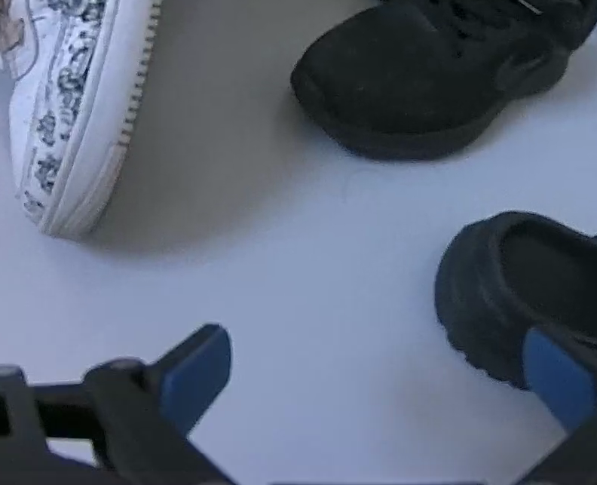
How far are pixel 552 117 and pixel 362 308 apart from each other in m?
0.26

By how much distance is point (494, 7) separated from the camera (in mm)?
345

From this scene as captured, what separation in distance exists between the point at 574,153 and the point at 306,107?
0.25 meters

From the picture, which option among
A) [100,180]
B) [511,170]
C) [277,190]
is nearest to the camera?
[100,180]

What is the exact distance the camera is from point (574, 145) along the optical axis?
43.9 cm

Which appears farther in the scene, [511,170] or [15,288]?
[511,170]

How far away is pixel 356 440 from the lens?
0.30m

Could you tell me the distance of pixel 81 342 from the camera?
0.29 m

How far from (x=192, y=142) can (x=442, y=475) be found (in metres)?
0.26

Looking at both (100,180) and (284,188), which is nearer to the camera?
(100,180)

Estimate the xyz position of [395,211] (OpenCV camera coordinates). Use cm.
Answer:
(6.4, -2.0, 36.6)

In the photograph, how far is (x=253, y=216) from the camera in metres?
0.34

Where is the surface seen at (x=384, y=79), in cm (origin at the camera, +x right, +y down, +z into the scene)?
(5.4, -10.4, 34.2)

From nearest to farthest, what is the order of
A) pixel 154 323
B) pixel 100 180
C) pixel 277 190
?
pixel 100 180
pixel 154 323
pixel 277 190

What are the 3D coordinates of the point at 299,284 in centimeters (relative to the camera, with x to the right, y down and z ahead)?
(0.0, 2.5, 33.0)

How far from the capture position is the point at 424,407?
1.039 ft

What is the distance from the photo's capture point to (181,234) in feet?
1.07

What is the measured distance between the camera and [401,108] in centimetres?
34.8

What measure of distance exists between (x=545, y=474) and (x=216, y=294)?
0.27 m

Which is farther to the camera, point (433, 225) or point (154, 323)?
point (433, 225)

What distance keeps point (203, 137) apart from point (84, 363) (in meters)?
0.16

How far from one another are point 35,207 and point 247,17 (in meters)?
0.23

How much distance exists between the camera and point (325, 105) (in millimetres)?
344
